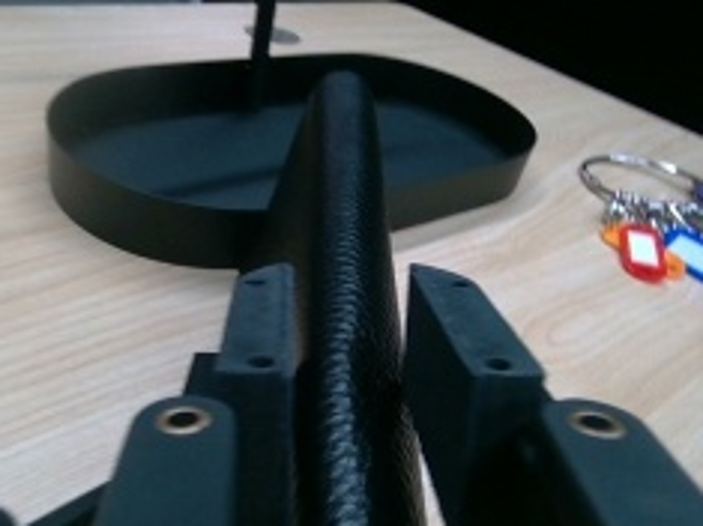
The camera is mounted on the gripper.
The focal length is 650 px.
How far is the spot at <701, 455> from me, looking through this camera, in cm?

25.2 centimetres.

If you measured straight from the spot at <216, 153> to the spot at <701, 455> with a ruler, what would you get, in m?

0.267 metres.

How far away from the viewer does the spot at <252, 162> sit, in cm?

36.1 centimetres.

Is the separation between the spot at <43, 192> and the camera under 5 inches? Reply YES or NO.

NO.

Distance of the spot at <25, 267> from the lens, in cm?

24.4 centimetres.

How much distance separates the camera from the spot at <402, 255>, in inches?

12.5 inches.

